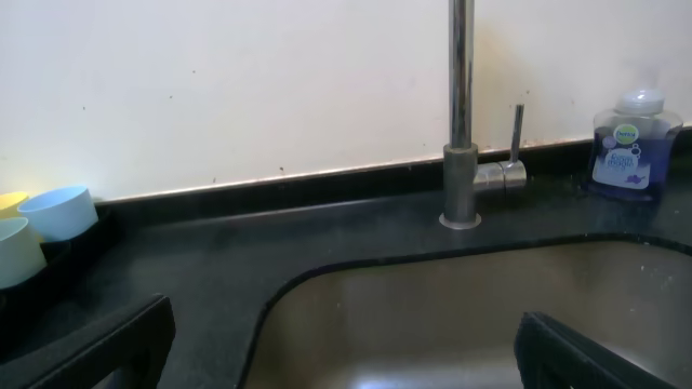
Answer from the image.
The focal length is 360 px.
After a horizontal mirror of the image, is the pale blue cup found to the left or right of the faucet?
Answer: right
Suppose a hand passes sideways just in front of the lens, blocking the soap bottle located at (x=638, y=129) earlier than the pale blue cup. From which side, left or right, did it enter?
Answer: right
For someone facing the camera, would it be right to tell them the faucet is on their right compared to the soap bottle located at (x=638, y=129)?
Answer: yes
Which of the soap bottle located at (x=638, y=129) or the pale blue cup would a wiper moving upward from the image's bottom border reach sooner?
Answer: the pale blue cup
